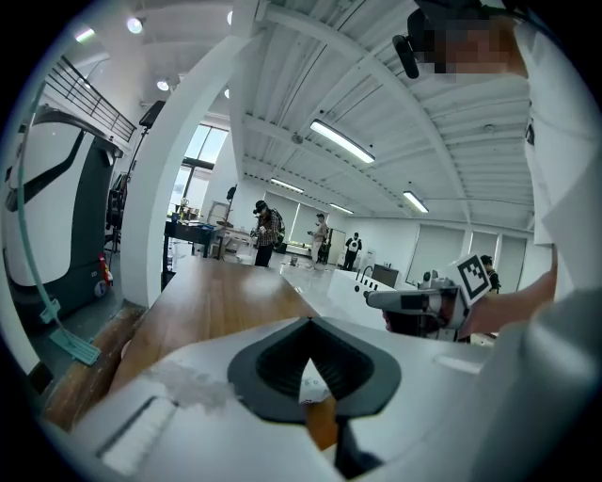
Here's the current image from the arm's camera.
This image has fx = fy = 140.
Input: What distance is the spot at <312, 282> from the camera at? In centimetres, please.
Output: Its depth is about 328.6 cm.
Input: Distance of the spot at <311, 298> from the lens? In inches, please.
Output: 95.7 in.
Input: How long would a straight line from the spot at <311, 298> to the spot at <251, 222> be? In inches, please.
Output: Best guess: 165.4 in.
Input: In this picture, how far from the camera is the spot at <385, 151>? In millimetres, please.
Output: Close to 2084 mm.
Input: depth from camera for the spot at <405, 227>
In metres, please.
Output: About 4.169 m.
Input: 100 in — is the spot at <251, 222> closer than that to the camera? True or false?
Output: false
